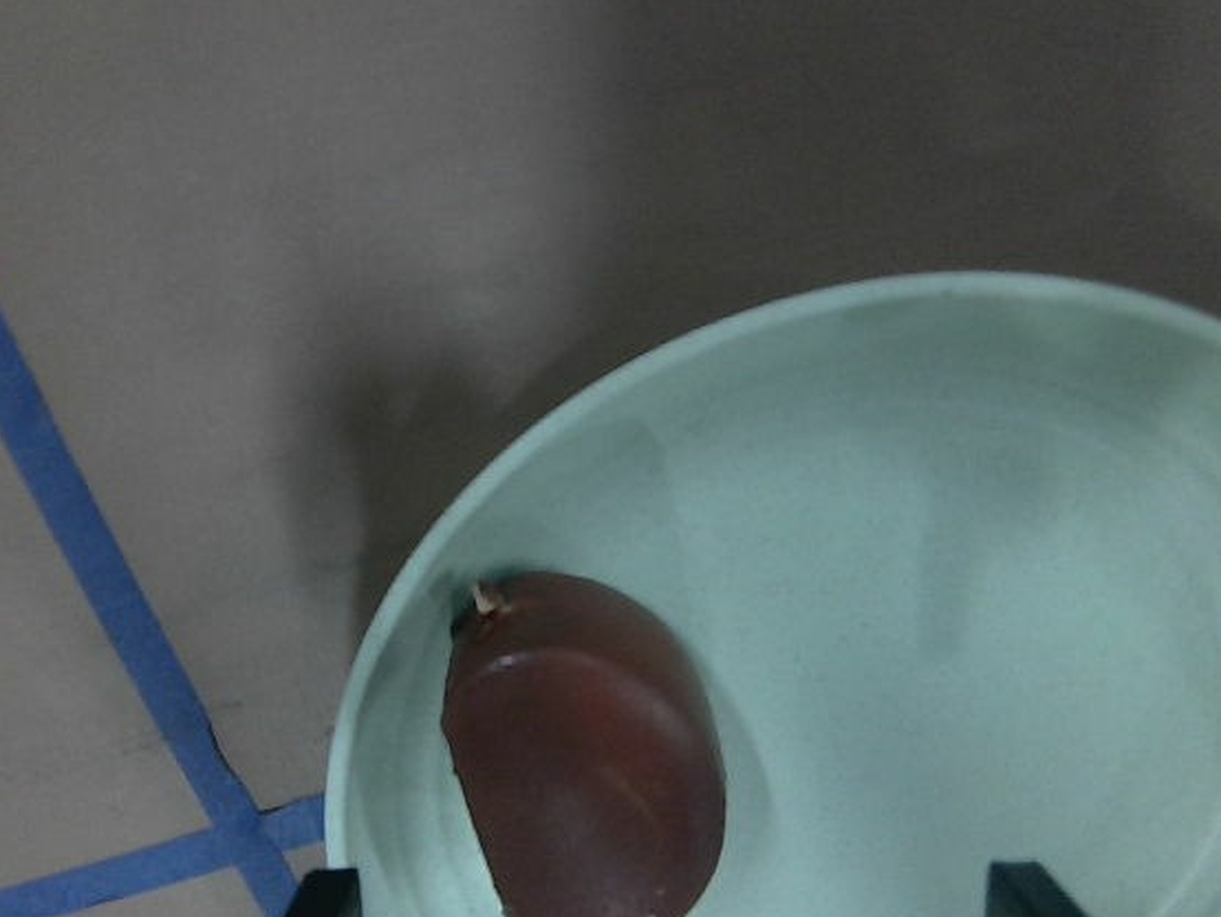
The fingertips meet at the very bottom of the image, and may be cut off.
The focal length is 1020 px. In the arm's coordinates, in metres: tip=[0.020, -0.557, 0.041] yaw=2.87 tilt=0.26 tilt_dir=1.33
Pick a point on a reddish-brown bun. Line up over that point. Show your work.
Reddish-brown bun: pixel (585, 796)
Where the gripper would land: (666, 886)
Gap right in the picture ≈ -0.012 m
Gap up in the picture ≈ 0.017 m
Picture right, in the arm's axes = (cos(yaw), sin(yaw)) = (cos(2.87), sin(2.87)) = (-0.963, 0.268)
Picture up, in the arm's axes = (-sin(yaw), cos(yaw)) = (-0.268, -0.963)
Move = gap right × picture right + gap up × picture up = -0.012 × (-0.963, 0.268) + 0.017 × (-0.268, -0.963) = (0.007, -0.020) m
Target = tip + move = (0.020, -0.557) + (0.007, -0.020) = (0.027, -0.577) m
Length of the move = √(0.007² + (-0.020)²) = 0.021 m
Lined up to begin with (within 0.02 m)? 0.021 ≥ 0.02, so no
